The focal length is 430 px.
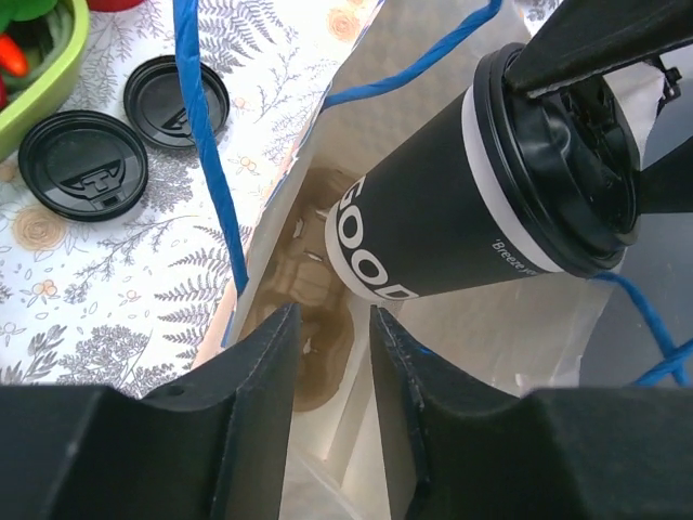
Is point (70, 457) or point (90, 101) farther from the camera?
point (90, 101)

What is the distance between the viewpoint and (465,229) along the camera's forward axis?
5.80 inches

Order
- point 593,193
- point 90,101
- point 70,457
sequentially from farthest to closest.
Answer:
point 90,101 → point 593,193 → point 70,457

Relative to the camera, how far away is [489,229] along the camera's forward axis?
5.54 inches

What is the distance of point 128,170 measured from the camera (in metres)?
0.366

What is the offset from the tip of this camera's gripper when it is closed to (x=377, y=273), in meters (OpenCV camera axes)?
(0.019, -0.014, 0.044)

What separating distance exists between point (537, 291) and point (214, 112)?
33.4 cm

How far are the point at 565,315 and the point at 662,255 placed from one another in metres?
0.517

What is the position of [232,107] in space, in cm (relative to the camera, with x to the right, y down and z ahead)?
(-10.5, -15.5, 42.0)

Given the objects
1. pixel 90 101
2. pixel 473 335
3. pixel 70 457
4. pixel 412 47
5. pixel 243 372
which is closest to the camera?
pixel 70 457

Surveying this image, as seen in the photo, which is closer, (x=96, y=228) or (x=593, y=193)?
(x=593, y=193)

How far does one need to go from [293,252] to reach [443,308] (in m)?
0.151

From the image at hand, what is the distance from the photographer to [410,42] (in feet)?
0.760

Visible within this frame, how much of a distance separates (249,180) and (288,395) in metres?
0.334

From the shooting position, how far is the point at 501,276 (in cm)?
16.2

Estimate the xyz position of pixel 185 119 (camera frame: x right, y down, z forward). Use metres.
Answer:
(-0.143, -0.135, 0.397)

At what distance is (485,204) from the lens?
13.7 centimetres

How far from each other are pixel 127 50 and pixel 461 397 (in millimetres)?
450

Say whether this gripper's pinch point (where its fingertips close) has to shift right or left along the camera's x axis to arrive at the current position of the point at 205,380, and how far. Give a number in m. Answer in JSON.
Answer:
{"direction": "left", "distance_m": 0.024}

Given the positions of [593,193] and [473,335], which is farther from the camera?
[473,335]

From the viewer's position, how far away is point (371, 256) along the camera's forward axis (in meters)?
0.189

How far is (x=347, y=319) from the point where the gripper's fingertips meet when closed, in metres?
0.239

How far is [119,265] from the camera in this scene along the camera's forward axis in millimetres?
373

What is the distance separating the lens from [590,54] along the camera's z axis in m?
0.106

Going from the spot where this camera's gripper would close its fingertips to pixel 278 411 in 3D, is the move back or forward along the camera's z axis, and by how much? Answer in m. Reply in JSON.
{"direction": "back", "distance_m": 0.054}

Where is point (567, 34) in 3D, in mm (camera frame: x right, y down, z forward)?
(62, -62, 114)

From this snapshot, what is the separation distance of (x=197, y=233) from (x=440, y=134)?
11.78 inches
